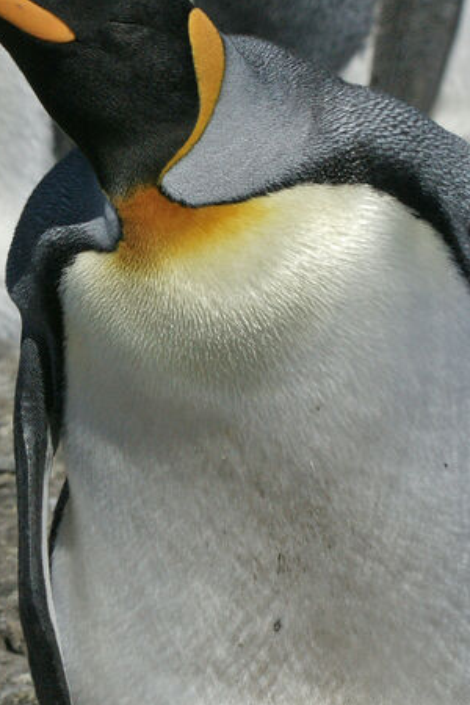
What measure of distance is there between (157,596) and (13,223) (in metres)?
4.68

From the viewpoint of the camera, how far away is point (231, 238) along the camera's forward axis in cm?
491

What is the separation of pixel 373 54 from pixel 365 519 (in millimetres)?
5676

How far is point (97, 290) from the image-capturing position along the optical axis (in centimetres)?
507

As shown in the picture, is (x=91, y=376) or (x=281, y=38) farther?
(x=281, y=38)

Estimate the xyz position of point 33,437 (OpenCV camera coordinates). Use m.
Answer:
(-0.27, 0.12, 5.25)

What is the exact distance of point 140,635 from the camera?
528cm

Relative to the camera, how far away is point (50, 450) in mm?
5404

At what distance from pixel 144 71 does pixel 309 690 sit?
0.92 metres

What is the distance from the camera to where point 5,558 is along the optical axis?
783 cm

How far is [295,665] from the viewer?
5.19 meters

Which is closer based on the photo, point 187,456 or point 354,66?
point 187,456

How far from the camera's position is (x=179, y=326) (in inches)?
194

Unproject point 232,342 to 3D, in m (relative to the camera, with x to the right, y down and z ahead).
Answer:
(0.00, -0.01, 4.94)

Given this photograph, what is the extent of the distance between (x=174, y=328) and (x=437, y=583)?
0.54 metres

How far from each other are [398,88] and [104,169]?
5.83 m

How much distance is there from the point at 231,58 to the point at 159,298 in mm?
342

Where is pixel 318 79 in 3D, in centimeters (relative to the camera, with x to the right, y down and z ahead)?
(11, -37, 526)

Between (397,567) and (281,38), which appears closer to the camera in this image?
(397,567)

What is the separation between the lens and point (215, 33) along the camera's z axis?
5011 mm

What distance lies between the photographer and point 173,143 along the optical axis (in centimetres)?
490
